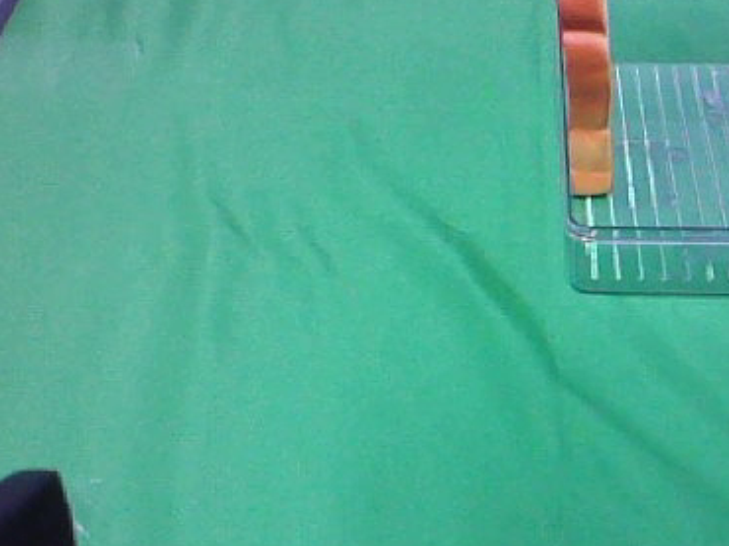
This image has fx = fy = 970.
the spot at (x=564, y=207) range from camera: 48.1cm
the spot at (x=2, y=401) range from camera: 43.6cm
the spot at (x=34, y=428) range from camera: 42.6cm
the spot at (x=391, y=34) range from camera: 58.4cm
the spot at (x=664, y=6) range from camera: 54.6cm
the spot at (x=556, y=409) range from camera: 40.9cm
